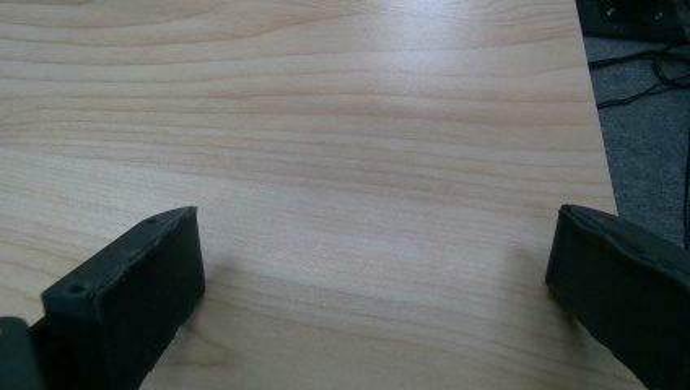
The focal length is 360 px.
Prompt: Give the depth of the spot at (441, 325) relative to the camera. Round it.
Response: 9 cm

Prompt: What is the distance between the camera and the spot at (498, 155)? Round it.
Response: 12 cm

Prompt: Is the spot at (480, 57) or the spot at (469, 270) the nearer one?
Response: the spot at (469, 270)

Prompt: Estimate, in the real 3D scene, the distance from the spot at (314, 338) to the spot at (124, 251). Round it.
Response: 5 cm

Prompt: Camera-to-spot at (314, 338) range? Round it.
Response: 9 cm

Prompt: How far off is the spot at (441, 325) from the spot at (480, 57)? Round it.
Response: 10 cm

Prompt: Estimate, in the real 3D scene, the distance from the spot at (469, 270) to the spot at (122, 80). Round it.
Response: 14 cm

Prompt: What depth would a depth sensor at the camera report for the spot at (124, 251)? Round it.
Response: 6 cm

